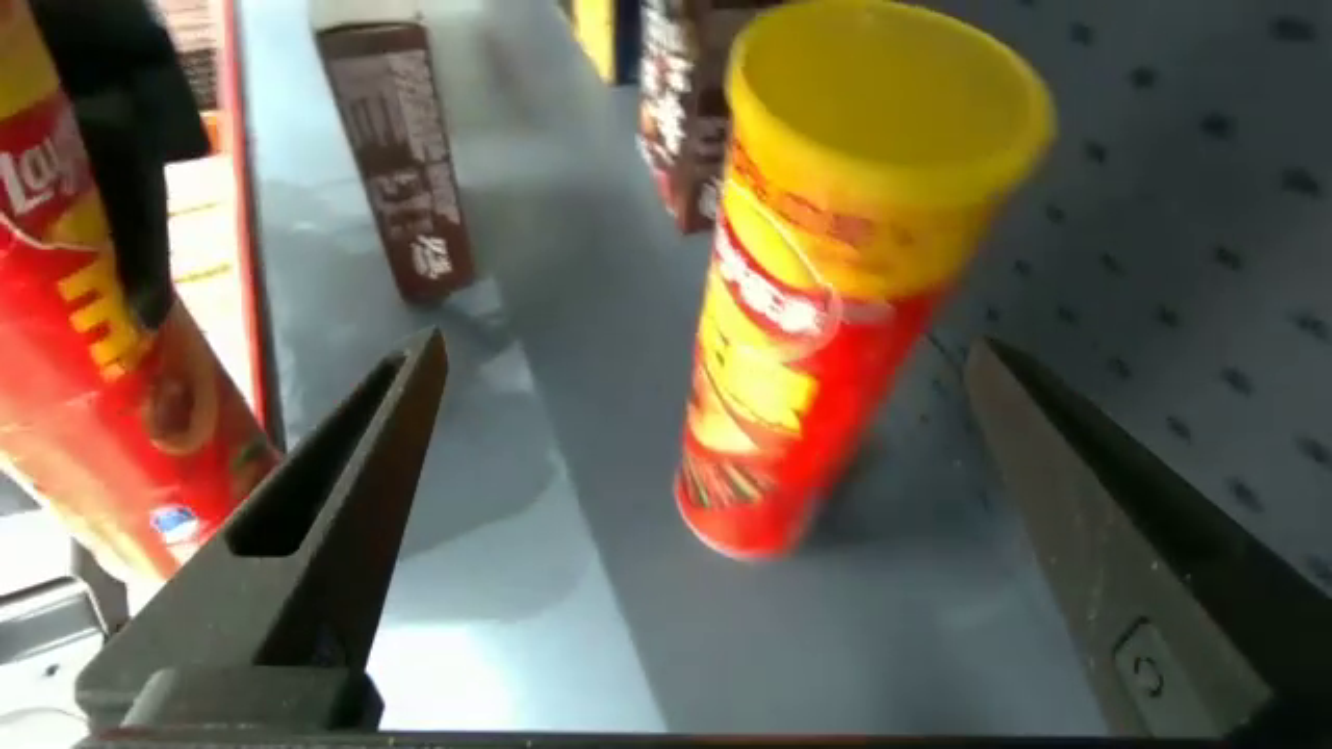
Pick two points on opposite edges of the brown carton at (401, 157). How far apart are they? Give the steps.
True span ≈ 4.1 cm
Endpoints: (361, 171), (448, 143)
Span in pixels = √((448 − 361)² + (171 − 143)²) = 91 px
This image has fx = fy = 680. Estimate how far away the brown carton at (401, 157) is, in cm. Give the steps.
Distance = focal length × true span / span in pixels = 680 × 4.1 / 91 = 30.6 cm
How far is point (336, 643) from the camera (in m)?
0.080
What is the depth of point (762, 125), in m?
0.148
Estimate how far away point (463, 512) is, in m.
0.313
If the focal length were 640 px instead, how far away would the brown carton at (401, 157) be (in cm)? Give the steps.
Distance = focal length × true span / span in pixels = 640 × 4.1 / 91 = 28.8 cm
